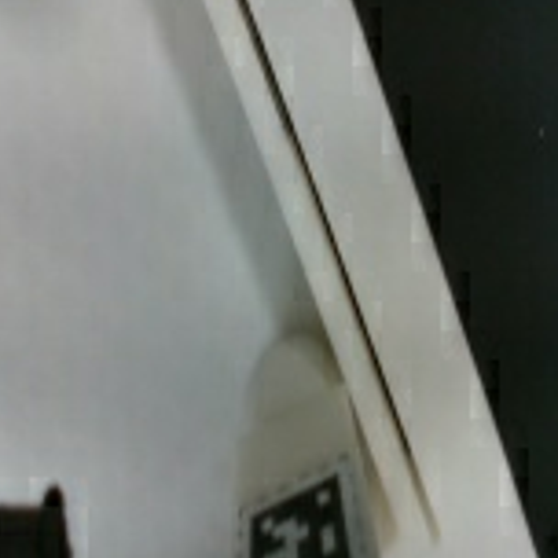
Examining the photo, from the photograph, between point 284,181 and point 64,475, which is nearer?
point 284,181

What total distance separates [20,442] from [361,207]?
0.360 feet

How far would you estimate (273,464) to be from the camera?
138 millimetres

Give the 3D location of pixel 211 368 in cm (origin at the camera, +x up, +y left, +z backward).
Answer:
(-1.5, 2.0, -17.4)

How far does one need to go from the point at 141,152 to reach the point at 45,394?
5.1 cm

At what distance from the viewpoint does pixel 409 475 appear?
0.156 metres

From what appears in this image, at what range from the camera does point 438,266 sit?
0.480 feet

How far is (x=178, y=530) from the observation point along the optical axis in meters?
0.182

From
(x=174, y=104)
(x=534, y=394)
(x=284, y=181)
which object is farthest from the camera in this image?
(x=534, y=394)

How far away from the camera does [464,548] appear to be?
0.160 m

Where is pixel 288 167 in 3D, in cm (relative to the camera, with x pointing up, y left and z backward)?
(1.5, -0.2, -13.9)

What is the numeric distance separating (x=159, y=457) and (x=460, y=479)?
8.7 cm

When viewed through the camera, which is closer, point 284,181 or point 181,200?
point 284,181

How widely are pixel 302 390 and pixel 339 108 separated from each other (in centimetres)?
4.3

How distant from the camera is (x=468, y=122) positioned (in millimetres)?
167

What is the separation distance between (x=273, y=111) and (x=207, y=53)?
31 mm

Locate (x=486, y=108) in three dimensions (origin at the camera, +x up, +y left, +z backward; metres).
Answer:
(0.028, -0.060, -0.167)

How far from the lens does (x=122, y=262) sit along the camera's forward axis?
167 millimetres

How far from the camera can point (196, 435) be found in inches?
6.97

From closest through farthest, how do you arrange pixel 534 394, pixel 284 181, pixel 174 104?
1. pixel 284 181
2. pixel 174 104
3. pixel 534 394

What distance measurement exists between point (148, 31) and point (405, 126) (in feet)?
0.243

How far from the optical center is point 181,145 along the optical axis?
16.2 cm

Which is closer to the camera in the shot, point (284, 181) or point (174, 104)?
point (284, 181)
